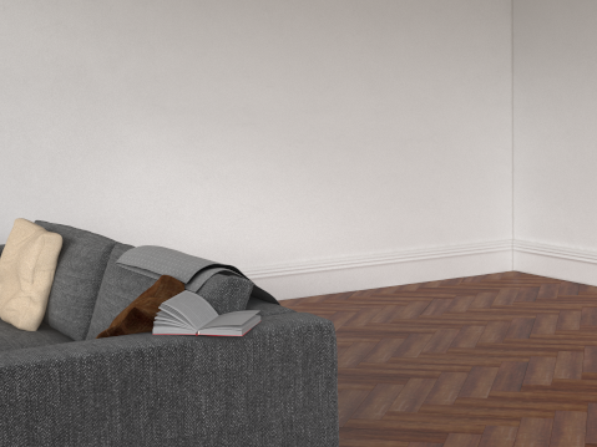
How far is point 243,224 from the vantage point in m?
7.31

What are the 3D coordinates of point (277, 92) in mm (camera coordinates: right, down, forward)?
(-139, -870, 7345)

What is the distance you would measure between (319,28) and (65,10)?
5.73 ft

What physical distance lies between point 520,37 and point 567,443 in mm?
4593

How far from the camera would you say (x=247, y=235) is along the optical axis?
7.33m

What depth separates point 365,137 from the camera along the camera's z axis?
7716 millimetres

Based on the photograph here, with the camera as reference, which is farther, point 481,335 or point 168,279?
point 481,335

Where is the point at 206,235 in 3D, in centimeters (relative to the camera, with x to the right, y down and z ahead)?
(-59, 8, 719)

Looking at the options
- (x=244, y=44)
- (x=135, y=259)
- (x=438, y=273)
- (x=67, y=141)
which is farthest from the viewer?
(x=438, y=273)

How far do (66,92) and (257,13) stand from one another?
1383mm

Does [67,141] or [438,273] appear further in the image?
[438,273]

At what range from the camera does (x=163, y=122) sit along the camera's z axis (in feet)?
22.9

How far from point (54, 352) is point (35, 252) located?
5.68 ft

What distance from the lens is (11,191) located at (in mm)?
6557

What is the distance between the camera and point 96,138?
267 inches

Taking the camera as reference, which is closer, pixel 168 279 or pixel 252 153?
pixel 168 279

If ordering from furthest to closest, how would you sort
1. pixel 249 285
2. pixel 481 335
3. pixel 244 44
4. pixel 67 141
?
pixel 244 44, pixel 67 141, pixel 481 335, pixel 249 285

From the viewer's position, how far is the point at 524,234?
8.33 meters

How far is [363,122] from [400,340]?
2.07 metres

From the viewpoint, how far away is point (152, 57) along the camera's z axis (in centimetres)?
690

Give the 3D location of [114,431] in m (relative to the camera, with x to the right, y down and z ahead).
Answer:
(-0.53, 0.60, 3.21)

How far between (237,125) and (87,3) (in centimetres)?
123

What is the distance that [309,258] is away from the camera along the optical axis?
24.9 ft
